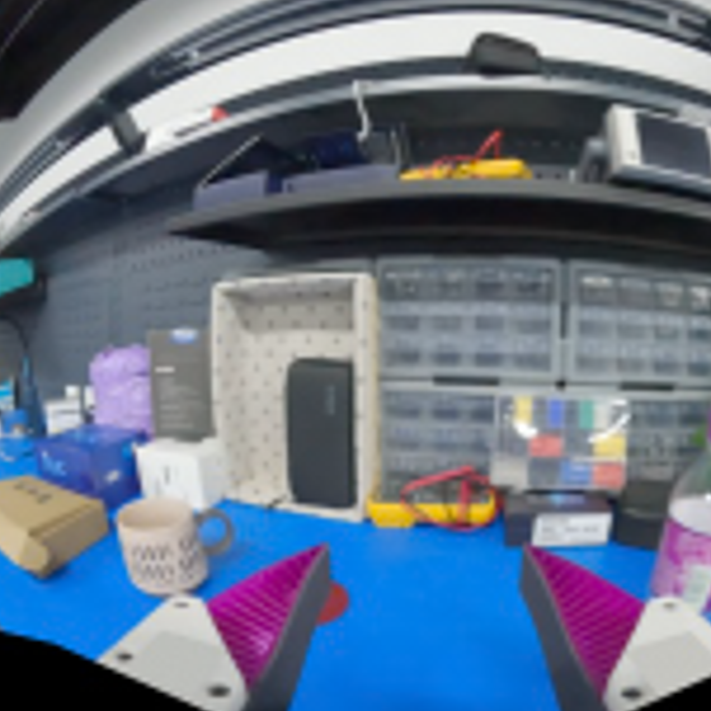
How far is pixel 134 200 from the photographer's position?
101.2 cm

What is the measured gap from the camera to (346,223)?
0.655 meters

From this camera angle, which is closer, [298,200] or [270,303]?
[298,200]

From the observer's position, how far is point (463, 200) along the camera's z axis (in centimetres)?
47.1

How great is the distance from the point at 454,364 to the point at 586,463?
9.38 inches

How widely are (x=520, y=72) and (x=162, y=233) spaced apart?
0.903 meters

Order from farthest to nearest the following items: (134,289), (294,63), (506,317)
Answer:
(134,289), (294,63), (506,317)

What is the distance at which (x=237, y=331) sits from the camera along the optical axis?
0.658 metres

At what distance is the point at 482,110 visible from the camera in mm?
592

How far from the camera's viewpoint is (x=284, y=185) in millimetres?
639

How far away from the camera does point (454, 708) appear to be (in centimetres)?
21.2

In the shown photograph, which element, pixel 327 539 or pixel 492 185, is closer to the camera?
pixel 492 185

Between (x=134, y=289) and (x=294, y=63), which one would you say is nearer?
(x=294, y=63)

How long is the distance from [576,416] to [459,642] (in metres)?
0.342

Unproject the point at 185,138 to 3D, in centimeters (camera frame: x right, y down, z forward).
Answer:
(-35.9, -43.9, 69.5)

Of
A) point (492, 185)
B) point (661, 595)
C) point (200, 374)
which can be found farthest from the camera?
point (200, 374)

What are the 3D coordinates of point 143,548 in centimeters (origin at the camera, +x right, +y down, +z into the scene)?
(-22.1, 18.3, 33.7)

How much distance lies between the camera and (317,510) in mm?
581

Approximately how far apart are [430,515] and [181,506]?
12.48 inches

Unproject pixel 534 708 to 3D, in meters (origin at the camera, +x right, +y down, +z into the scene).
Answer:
(0.119, 0.258, 0.193)

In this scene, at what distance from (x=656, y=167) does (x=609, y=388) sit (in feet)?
1.082

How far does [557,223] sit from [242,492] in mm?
656

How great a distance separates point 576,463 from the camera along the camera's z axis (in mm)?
482
